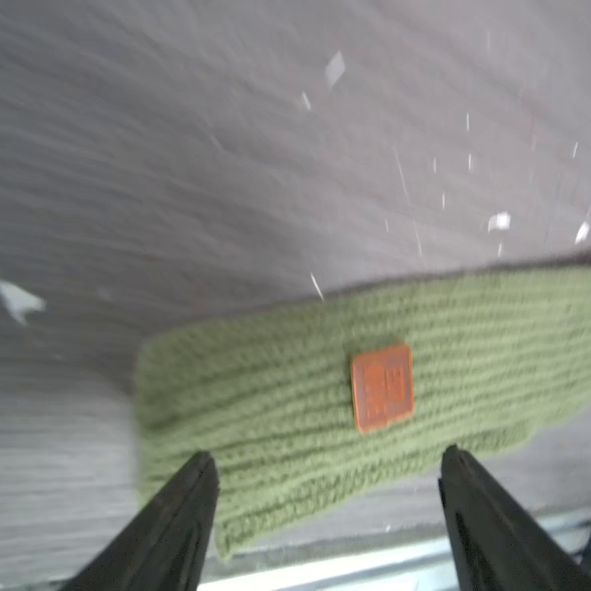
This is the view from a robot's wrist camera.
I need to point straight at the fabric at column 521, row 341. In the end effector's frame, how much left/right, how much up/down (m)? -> In the gripper's frame, pointing the fingers straight at the fabric at column 521, row 341 calls for a shift of 0.121 meters to the right and 0.030 meters down.
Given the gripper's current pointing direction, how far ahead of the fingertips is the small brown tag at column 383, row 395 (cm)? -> Something like 5.6 centimeters.
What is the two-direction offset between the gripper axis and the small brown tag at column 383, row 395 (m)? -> The gripper should go 0.029 meters to the right and 0.026 meters down.
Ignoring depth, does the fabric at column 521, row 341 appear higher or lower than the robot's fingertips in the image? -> In the image, the fabric at column 521, row 341 appears higher than the robot's fingertips.
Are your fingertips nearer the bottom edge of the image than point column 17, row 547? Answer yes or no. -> No.
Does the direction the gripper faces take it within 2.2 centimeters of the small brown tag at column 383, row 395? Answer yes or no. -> No.
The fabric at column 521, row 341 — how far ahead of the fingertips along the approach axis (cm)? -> Still 10.2 centimeters.
